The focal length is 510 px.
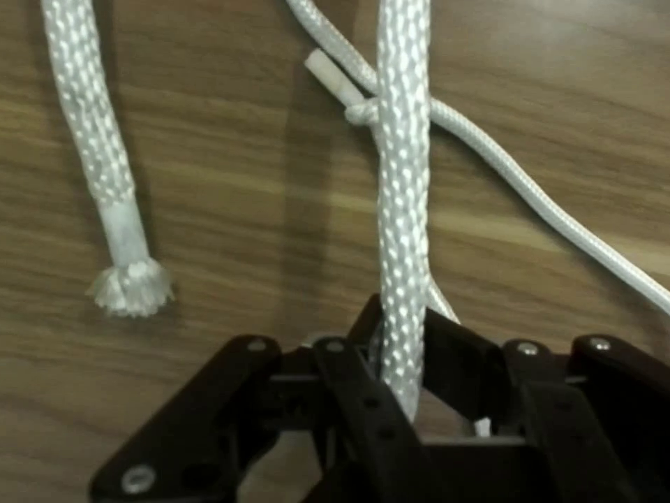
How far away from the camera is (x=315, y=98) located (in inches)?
6.52

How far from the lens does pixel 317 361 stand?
11.9 cm

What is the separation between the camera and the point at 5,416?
0.565 feet

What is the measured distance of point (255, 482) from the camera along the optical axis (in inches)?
4.02

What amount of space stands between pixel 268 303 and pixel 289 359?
2.44 inches

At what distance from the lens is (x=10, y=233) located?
158 mm

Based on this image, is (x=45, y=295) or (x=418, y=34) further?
(x=45, y=295)

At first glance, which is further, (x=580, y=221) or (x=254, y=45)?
(x=580, y=221)

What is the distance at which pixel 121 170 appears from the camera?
0.502 feet

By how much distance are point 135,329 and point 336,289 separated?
0.234ft

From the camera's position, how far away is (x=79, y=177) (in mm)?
158

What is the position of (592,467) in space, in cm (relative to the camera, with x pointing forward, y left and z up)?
(8.1, -3.9, -3.3)

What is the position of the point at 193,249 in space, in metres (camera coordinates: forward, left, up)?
(0.170, 0.048, 0.001)

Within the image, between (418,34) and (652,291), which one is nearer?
(418,34)

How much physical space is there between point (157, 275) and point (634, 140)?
0.172 metres

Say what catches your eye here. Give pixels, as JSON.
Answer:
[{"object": "thicker braided rope", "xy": [403, 175]}]

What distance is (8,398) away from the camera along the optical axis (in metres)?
0.171

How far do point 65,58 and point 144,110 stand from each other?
2.6cm
